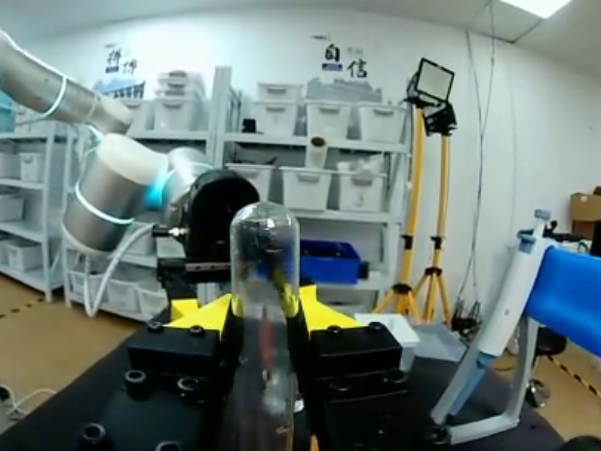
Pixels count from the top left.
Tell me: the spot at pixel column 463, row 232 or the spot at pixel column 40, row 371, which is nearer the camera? the spot at pixel column 40, row 371
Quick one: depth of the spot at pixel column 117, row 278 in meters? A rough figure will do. ~2.0 m
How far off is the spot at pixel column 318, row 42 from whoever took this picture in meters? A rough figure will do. ~2.2 m
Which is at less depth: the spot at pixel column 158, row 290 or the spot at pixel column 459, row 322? the spot at pixel column 158, row 290
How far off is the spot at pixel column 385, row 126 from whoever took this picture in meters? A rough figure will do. ~1.8 m
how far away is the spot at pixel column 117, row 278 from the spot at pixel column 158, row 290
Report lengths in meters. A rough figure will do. ~0.4 m
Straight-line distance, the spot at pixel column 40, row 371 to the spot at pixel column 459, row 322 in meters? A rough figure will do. ~2.9 m
